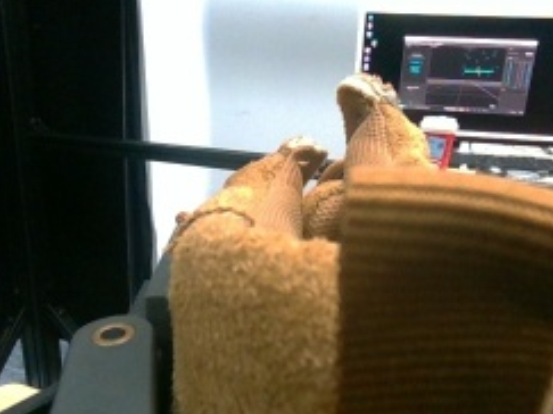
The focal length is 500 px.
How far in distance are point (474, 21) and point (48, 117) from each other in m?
1.208

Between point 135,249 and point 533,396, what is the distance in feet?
4.864

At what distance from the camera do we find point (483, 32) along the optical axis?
1415 millimetres

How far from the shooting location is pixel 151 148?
1.166m

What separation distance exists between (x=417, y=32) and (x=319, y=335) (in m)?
1.529

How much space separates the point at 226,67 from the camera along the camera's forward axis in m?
1.560

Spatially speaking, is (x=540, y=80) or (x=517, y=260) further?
(x=540, y=80)

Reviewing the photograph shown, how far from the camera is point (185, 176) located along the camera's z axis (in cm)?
168.4

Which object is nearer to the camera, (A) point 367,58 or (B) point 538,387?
(B) point 538,387

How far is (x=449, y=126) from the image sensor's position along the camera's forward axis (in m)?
1.192

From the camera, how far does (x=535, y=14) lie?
1.379 metres

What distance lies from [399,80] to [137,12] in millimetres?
759

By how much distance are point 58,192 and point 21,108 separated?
0.809 feet

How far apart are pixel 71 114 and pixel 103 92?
113mm

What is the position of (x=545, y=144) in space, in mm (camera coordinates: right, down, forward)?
(791, -184, 1471)

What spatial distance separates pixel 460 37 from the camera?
1427 millimetres

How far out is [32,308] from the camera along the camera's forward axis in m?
1.380

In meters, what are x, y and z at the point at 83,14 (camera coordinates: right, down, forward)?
(-0.486, -0.483, 1.241)

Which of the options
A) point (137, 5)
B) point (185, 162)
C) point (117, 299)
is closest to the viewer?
point (185, 162)

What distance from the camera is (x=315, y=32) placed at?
58.71 inches

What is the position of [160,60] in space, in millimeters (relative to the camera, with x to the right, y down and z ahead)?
(-367, -463, 1568)

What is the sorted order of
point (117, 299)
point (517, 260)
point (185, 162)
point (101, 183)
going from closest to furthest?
point (517, 260), point (185, 162), point (101, 183), point (117, 299)

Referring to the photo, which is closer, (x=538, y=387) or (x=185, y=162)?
(x=538, y=387)
